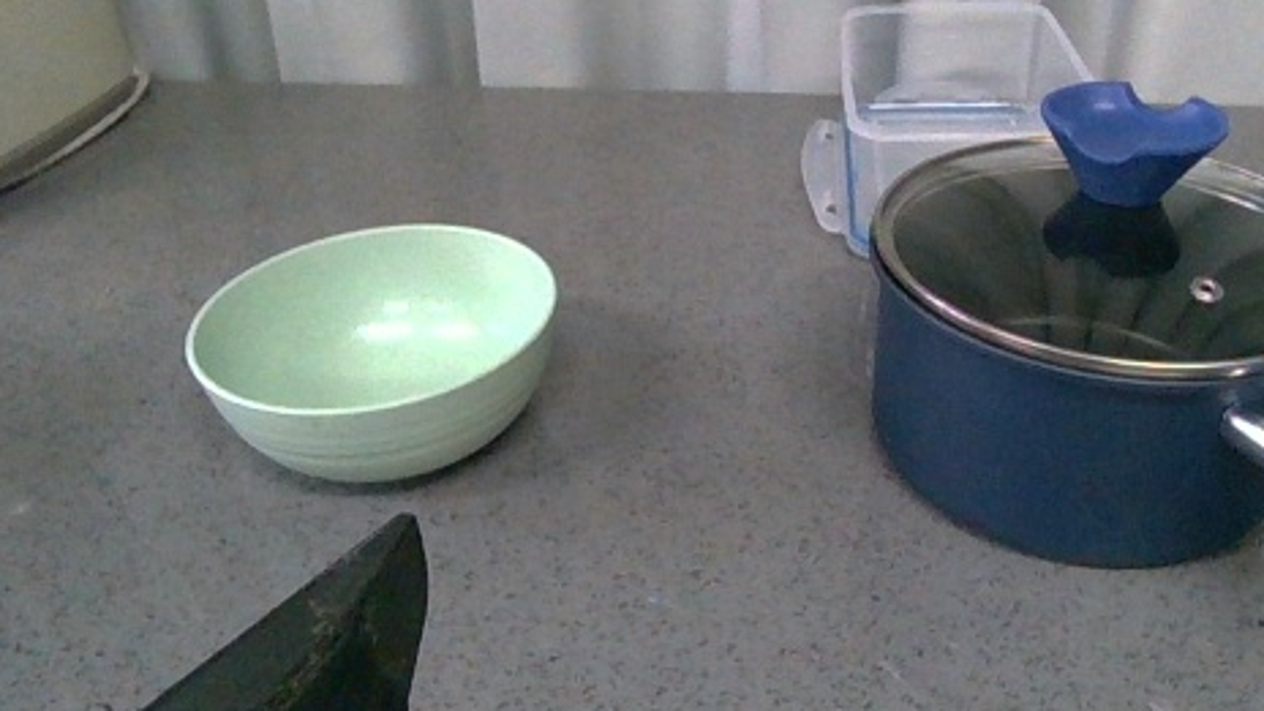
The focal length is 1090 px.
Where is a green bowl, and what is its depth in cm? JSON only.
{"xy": [369, 355], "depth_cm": 46.1}
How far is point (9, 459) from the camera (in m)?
0.421
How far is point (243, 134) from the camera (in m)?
0.712
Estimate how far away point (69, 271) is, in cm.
55.2
